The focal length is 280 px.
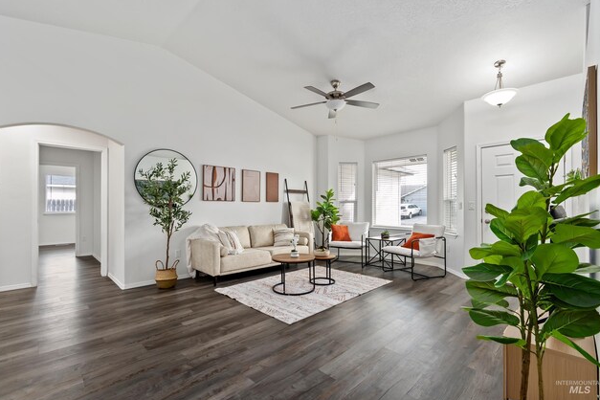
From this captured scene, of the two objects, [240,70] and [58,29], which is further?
[240,70]

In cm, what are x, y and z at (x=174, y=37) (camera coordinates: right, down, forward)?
(-190, -246, 426)

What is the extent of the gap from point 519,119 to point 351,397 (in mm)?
4588

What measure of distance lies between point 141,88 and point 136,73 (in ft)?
0.76

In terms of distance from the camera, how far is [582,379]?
152cm

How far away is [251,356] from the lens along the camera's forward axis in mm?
2335

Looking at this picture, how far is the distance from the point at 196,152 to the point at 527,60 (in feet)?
16.5

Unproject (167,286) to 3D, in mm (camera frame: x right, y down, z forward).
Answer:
(-1975, 1297, 4188)

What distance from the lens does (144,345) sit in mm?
2515

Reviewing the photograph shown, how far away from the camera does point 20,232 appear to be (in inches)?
164

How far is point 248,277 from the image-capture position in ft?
16.1

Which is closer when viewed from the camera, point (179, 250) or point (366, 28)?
point (366, 28)

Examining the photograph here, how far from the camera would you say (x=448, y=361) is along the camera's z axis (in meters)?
2.25

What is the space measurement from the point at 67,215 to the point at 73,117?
257 inches

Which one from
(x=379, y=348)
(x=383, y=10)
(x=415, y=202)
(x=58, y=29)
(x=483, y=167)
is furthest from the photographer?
(x=415, y=202)

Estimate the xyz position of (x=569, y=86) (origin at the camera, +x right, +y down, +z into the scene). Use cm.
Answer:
(370, -155, 384)

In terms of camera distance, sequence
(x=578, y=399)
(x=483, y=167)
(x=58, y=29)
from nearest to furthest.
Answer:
(x=578, y=399) → (x=58, y=29) → (x=483, y=167)

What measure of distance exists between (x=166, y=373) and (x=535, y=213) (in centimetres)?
249

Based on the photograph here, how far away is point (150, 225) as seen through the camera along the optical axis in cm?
446

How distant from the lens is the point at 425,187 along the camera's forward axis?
6230 mm

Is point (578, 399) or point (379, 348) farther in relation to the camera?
point (379, 348)

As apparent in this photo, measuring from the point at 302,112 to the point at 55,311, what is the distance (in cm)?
513

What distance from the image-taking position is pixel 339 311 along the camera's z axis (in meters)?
3.31
